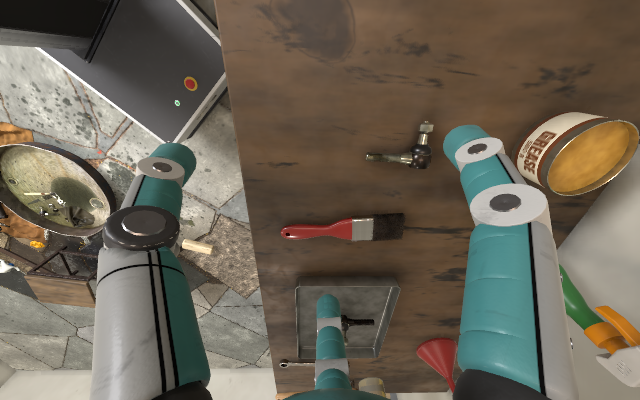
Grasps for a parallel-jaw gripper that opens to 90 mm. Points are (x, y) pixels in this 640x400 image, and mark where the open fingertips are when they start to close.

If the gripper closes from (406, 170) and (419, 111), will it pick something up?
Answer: Yes

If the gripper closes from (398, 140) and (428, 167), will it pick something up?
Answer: Yes

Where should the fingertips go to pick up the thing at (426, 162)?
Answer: [[393, 167], [396, 145]]

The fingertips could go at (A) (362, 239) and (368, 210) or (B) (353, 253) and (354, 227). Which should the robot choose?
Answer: A

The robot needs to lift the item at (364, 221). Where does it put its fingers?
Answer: [[341, 212], [341, 240]]

